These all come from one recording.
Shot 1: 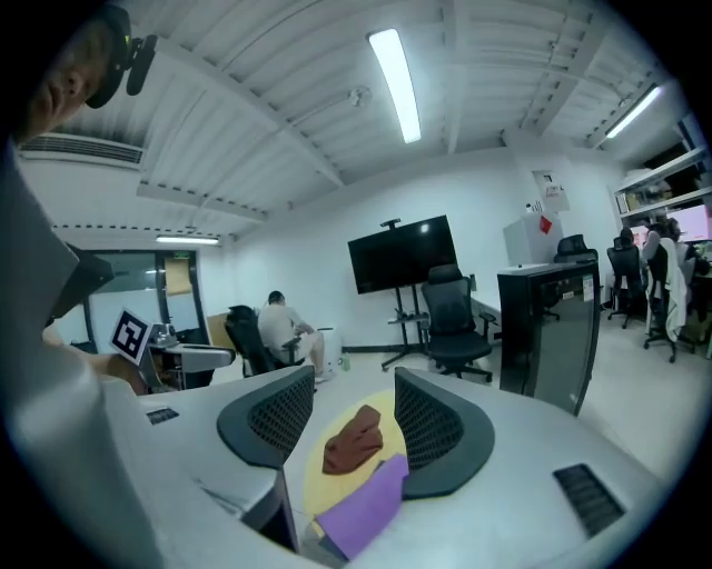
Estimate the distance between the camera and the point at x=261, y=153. around 2.4 metres
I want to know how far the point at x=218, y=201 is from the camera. around 3.4 metres
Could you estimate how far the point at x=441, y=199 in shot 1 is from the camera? around 2.9 metres
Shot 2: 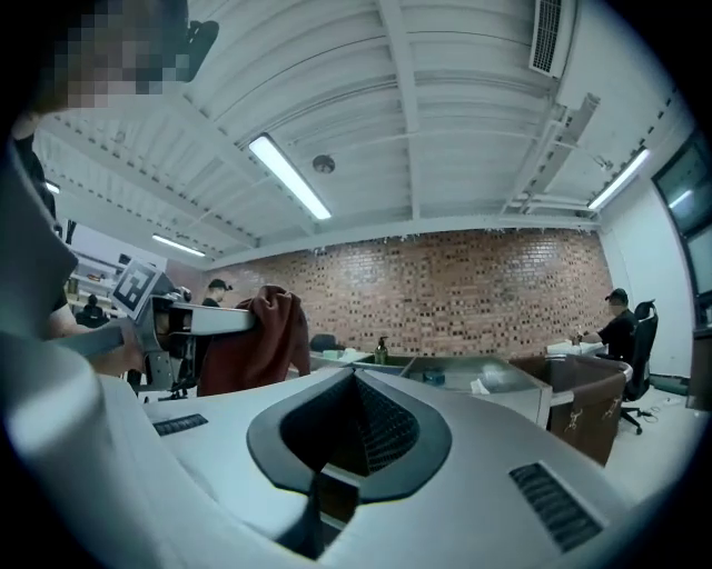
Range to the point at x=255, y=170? around 2.2 metres
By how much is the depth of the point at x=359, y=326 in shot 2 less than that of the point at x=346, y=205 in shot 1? 0.7 metres
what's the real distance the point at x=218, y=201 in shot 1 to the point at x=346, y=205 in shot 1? around 3.3 metres
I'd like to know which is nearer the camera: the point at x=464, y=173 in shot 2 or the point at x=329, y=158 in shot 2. the point at x=329, y=158 in shot 2
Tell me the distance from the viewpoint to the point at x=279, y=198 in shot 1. around 4.1 metres
